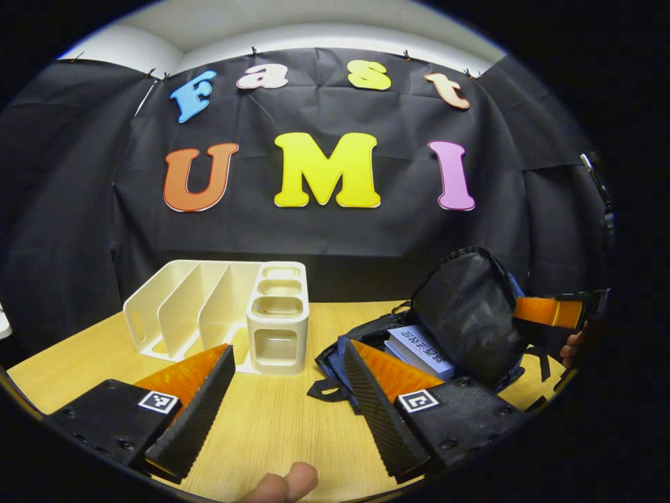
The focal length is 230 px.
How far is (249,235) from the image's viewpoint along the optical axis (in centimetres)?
66.2

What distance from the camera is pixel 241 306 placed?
475 millimetres

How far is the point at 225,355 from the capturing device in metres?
0.109

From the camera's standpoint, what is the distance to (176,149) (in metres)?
0.594

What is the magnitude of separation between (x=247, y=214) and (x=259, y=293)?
39.5 cm

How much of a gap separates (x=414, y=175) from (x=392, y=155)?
10.5 cm

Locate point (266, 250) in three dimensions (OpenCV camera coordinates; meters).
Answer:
(-0.212, -0.004, 0.667)

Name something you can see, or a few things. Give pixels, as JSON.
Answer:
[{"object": "wooden counter", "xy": [79, 355]}]

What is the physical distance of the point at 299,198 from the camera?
0.672 meters

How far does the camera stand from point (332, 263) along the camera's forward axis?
690 millimetres

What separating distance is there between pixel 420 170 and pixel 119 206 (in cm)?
116.6

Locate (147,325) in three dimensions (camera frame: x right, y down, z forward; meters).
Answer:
(-0.364, 0.171, 0.297)

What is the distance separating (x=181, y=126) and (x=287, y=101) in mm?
441

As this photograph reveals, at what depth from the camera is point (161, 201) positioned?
23.61 inches

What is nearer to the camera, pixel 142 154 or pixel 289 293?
pixel 289 293

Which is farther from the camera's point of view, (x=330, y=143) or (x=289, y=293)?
(x=330, y=143)

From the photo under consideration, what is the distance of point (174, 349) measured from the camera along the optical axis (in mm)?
291

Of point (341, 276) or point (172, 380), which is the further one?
point (341, 276)
